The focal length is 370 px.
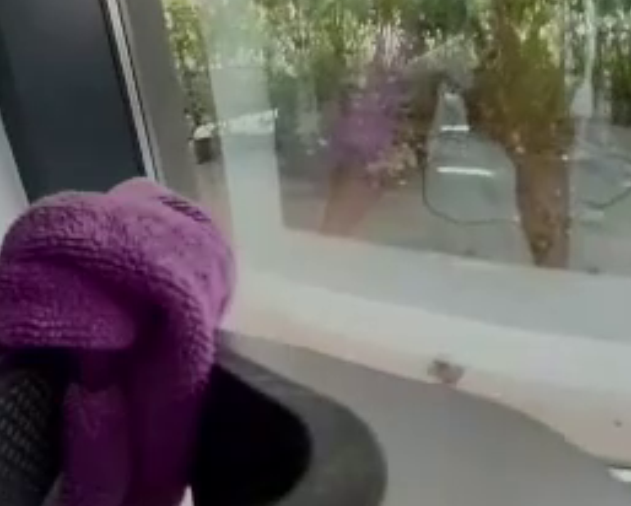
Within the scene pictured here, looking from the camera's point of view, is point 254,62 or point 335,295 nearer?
point 254,62

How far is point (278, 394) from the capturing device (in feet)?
0.252

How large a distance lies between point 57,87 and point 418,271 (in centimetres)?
35.1

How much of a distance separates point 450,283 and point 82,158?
34.1cm

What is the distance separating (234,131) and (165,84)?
87 mm

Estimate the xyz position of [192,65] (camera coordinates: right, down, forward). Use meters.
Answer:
(-0.105, -0.176, 0.311)

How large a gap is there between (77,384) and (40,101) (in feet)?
0.841

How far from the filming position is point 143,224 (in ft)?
0.261

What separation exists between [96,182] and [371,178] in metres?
0.244

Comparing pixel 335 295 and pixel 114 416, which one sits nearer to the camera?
pixel 114 416

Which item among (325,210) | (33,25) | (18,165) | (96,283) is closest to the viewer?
(96,283)

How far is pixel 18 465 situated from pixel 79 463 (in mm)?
18

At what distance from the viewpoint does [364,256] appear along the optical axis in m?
0.372

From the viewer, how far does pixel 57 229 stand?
66 millimetres

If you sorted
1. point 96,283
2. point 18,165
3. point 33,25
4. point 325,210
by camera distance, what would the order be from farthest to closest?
point 325,210 → point 18,165 → point 33,25 → point 96,283

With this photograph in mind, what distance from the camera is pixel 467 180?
30.0 centimetres

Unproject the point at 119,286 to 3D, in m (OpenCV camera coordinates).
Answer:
(-0.039, 0.009, 0.071)

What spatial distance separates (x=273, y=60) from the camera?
29.0cm

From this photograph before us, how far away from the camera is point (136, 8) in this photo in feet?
0.885

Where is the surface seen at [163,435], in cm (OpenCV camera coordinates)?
(-3.2, 4.6, 8.6)

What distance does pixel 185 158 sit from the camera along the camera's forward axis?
37.4 centimetres

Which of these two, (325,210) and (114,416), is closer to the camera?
(114,416)

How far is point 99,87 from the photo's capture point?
0.271 metres
